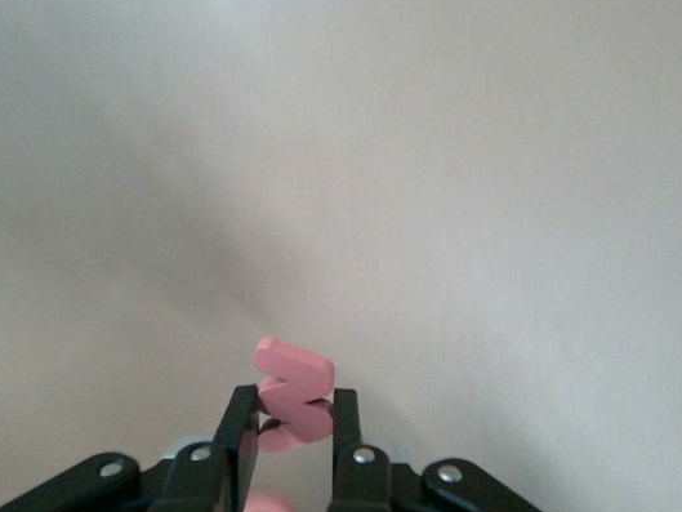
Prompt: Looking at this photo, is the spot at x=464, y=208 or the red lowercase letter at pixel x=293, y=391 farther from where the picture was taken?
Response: The spot at x=464, y=208, by depth.

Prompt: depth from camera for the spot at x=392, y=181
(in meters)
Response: 0.229 meters, roughly.

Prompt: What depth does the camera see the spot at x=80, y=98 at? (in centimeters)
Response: It's 21.9 centimeters away.

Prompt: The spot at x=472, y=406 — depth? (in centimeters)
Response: It's 24.7 centimeters away.

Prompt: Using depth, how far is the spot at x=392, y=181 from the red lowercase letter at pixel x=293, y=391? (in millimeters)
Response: Approximately 117 millimeters.

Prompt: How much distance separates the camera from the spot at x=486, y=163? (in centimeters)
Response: Maybe 22.9 centimeters.

